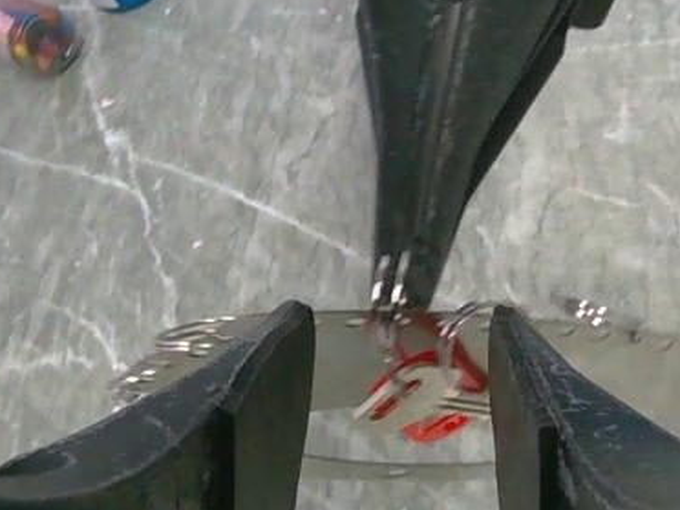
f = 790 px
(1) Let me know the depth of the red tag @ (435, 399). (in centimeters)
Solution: 17.6 centimeters
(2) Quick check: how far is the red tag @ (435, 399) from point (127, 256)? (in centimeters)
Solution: 30.8 centimeters
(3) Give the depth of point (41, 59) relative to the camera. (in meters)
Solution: 0.530 meters
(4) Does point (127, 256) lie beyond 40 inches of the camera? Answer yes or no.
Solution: no
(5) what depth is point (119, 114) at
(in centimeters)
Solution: 50.8 centimeters
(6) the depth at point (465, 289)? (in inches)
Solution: 14.3 inches
